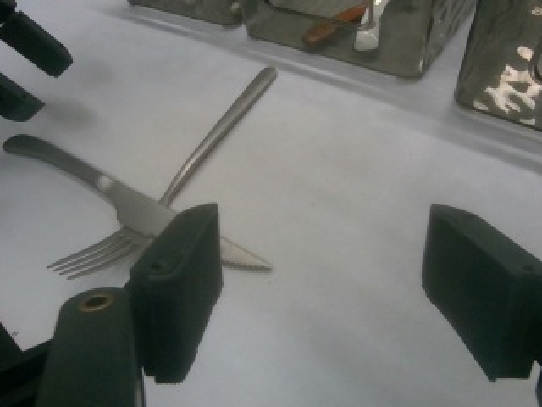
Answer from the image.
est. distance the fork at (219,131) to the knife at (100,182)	8.3cm
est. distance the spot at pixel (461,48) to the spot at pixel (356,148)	11.3cm
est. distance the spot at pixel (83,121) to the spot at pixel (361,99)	20.5cm
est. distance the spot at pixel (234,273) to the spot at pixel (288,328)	3.9cm
